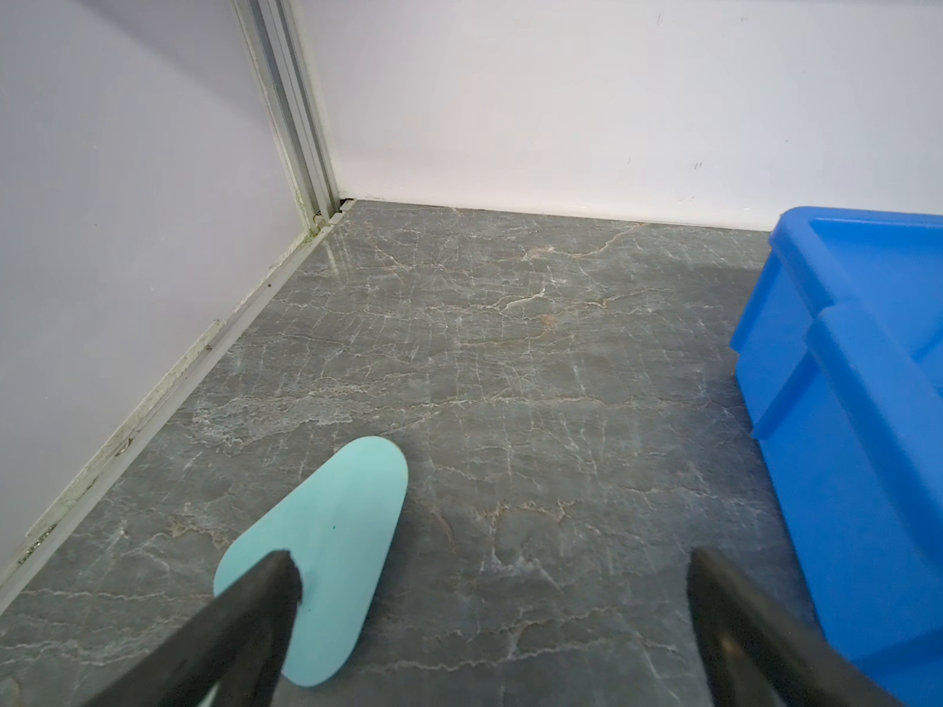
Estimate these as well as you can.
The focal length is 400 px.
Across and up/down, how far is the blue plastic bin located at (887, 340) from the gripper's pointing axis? 13.8cm to the right, then 2.9cm up.
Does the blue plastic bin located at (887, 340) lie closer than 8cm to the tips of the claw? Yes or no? No.
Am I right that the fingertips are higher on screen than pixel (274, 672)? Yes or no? Yes.
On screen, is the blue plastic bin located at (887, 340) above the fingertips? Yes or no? Yes.
